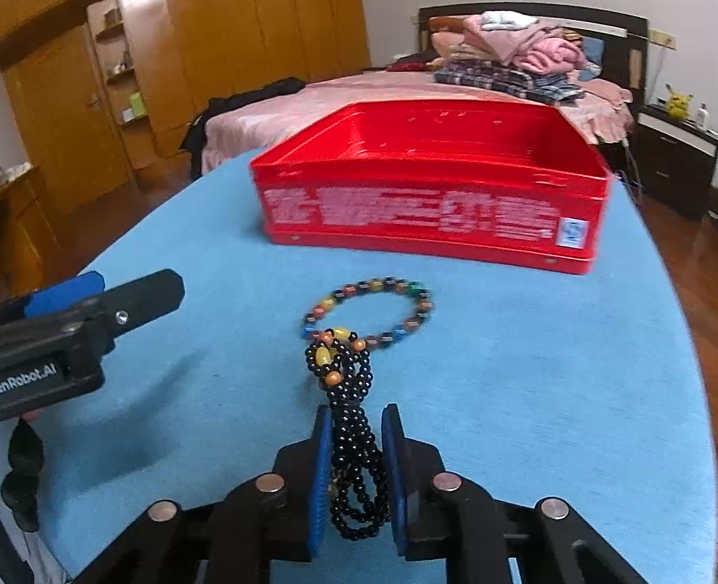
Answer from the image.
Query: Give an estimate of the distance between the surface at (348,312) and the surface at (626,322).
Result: 16.7 cm
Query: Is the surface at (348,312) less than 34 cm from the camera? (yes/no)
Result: yes
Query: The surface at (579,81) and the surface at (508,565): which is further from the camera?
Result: the surface at (579,81)
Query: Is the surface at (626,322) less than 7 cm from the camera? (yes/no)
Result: no
